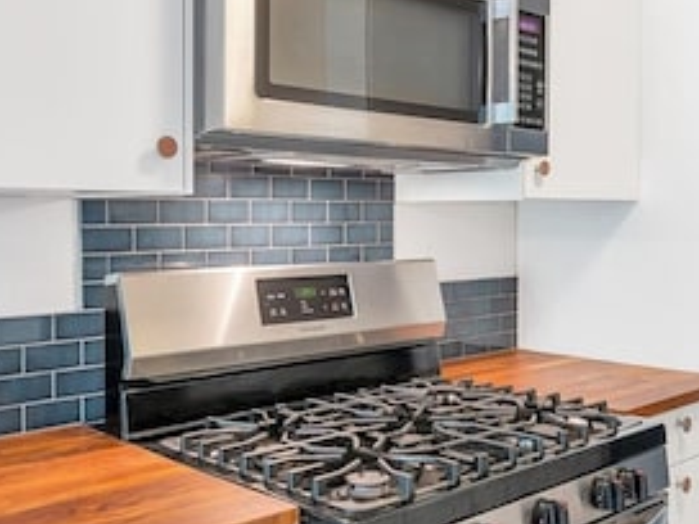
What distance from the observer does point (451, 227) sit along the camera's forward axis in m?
2.39

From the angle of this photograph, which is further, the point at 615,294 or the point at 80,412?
the point at 615,294

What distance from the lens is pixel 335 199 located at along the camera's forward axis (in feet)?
6.91

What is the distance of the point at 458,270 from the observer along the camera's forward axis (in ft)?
7.94

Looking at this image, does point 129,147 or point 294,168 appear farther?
point 294,168

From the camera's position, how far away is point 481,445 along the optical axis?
1507 millimetres

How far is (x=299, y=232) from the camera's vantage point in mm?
2030

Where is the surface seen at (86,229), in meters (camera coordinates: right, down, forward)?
(-0.47, -0.06, 1.71)

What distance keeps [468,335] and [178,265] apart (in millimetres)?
924

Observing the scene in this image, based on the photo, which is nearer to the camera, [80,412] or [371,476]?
[371,476]

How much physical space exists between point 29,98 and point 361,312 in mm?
920

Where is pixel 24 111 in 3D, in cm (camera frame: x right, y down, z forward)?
(-44, -21, 130)

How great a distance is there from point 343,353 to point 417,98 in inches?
23.4

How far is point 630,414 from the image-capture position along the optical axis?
1.79 meters

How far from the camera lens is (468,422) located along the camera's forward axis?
1.68m

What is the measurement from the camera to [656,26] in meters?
2.25

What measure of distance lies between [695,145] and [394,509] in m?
1.37

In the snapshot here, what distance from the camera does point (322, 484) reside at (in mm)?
1309

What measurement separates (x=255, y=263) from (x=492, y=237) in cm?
82

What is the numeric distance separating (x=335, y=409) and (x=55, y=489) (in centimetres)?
60

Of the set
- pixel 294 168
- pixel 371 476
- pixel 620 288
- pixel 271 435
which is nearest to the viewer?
pixel 371 476

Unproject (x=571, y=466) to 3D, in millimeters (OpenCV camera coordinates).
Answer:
(372, 340, 1516)

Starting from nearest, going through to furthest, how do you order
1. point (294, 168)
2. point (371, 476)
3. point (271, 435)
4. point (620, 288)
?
point (371, 476) → point (271, 435) → point (294, 168) → point (620, 288)
